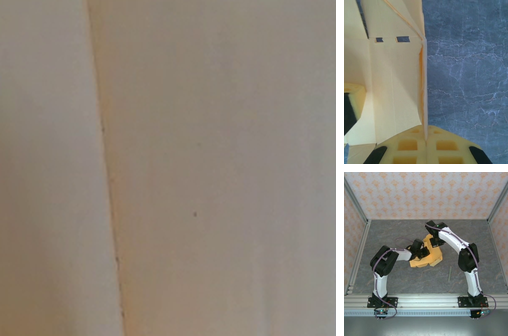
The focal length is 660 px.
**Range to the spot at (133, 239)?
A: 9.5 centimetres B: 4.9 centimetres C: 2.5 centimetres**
A

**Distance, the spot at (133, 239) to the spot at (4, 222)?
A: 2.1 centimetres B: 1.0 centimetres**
A

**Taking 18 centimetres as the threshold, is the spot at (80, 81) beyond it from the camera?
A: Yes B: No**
B

